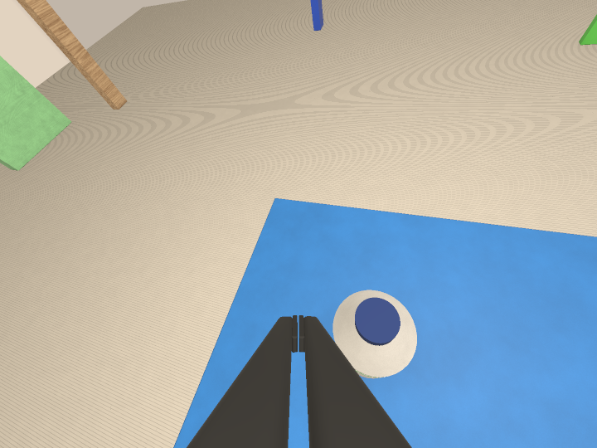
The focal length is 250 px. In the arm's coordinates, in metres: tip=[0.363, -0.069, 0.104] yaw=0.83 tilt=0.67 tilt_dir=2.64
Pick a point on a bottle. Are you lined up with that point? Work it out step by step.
Bottle: at (376, 331)
Spot straight below the gripper: (331, 357)
Gap right in the image: about 0.040 m
Gap up in the image: about 0.005 m
Image right, in the arm's axes = (cos(yaw), sin(yaw)) = (cos(0.83), sin(0.83)) = (0.675, 0.738)
Image up, in the arm's axes = (-sin(yaw), cos(yaw)) = (-0.738, 0.675)
Move = gap right * image right + gap up * image up = 0.040 * (0.675, 0.738) + 0.005 * (-0.738, 0.675) = (0.023, 0.033) m
Goal = tip + move = (0.363, -0.069) + (0.023, 0.033) = (0.386, -0.036) m
Length of the move = sqrt(0.023^2 + 0.033^2) = 0.040 m
Lined up (within 0.02 m)? 0.040 >= 0.02, so no
